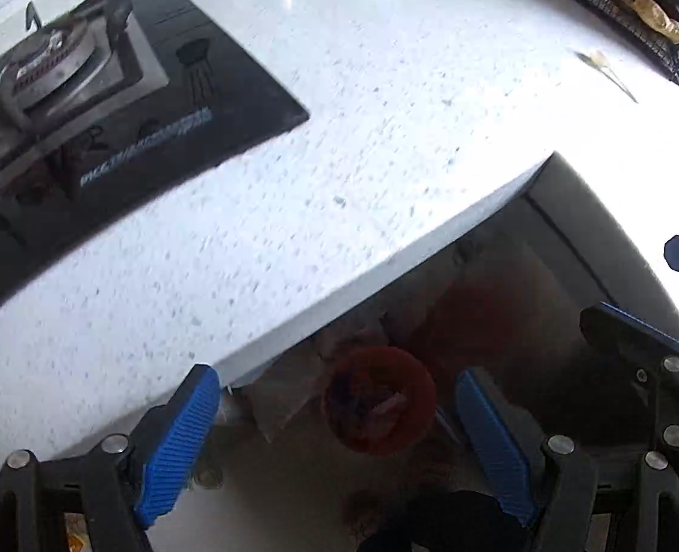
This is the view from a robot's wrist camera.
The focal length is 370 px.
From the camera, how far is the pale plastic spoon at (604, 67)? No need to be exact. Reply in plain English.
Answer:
The distance from the camera to the pale plastic spoon at (604, 67) is 28 cm.
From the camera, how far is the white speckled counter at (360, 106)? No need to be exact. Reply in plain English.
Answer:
The distance from the camera to the white speckled counter at (360, 106) is 22 cm.
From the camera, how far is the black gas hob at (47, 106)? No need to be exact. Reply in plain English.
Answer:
The distance from the camera to the black gas hob at (47, 106) is 20 cm.
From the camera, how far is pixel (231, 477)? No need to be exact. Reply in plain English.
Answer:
The distance from the camera to pixel (231, 477) is 79 cm.
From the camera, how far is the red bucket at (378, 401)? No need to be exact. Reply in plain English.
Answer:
The distance from the camera to the red bucket at (378, 401) is 80 cm.
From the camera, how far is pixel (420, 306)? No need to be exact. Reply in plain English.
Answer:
The distance from the camera to pixel (420, 306) is 57 cm.
